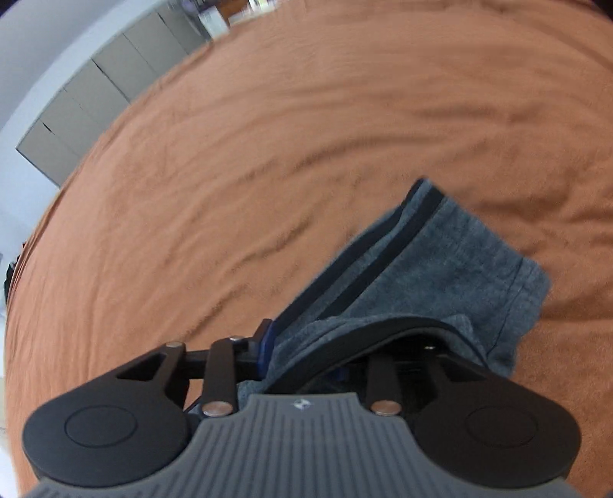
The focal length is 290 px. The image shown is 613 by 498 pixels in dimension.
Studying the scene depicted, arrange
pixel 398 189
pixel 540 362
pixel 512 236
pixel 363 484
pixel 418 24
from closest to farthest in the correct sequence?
1. pixel 363 484
2. pixel 540 362
3. pixel 512 236
4. pixel 398 189
5. pixel 418 24

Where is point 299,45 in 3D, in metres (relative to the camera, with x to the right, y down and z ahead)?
(-0.010, -0.468, 0.509)

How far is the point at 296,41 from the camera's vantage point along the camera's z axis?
53.1 cm

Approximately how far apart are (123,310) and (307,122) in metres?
0.334

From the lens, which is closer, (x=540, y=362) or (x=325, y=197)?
(x=540, y=362)

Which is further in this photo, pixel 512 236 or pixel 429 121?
pixel 429 121

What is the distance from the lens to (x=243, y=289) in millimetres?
252

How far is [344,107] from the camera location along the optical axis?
325mm

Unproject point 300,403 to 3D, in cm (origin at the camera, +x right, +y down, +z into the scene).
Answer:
(-0.1, 3.4, 6.3)

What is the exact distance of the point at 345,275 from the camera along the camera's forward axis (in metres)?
0.210

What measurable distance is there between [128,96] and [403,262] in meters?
3.503

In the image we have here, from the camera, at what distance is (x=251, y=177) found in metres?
0.325

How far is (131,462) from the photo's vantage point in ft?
0.132

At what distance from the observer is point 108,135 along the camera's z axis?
0.815 metres

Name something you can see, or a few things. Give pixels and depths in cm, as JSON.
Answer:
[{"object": "grey pants", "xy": [459, 268], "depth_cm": 14.4}]

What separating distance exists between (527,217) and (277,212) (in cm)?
22.7

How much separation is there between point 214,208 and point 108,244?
0.805 feet

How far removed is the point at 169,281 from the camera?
0.981 feet
